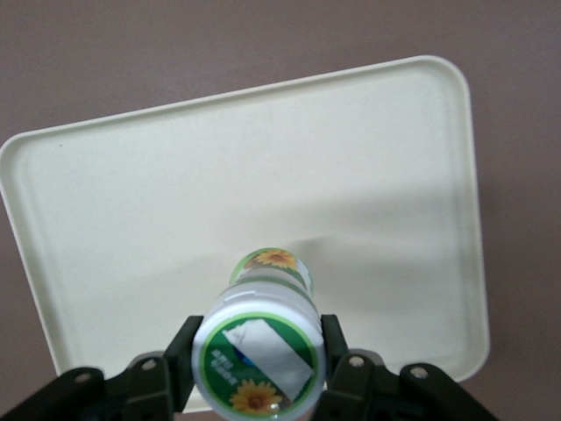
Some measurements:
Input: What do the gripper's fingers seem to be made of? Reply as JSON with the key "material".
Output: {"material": "plastic"}
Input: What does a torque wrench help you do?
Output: It helps you tighten a bolt or nut to a specific torque.
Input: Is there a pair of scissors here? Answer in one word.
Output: No
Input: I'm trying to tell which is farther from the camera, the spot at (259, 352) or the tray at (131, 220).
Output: In terms of distance to the camera, between the spot at (259, 352) and the tray at (131, 220) the larger belongs to the tray.
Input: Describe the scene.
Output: A black gripper holds a white container with green labels showing yellow-orange flowers. Behind it, a cream rectangular tray with rounded corners lies on a plain brownish surface.
